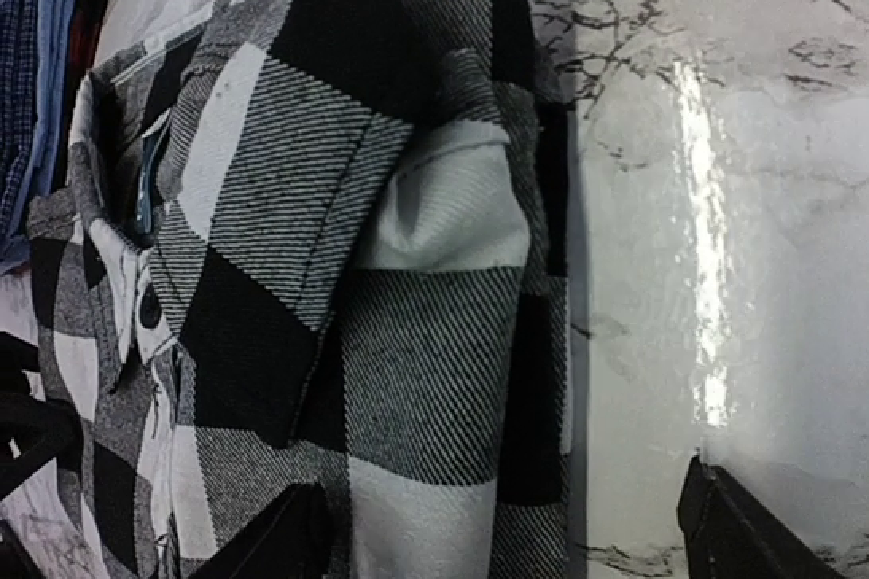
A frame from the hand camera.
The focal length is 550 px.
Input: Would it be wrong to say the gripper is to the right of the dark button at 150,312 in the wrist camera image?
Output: No
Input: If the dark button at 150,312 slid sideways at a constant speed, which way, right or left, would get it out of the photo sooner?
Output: Left
